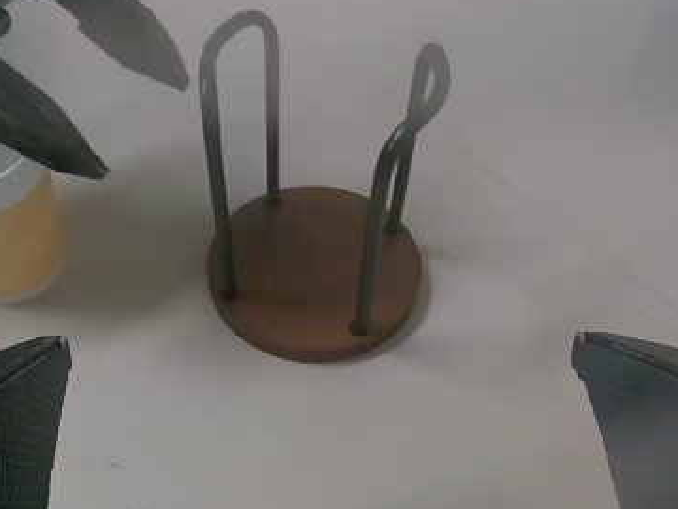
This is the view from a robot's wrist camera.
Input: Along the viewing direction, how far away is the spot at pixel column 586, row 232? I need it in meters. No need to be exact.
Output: 0.39 m
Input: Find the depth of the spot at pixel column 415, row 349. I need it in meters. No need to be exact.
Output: 0.34 m
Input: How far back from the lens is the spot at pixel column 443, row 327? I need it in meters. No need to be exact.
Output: 0.35 m
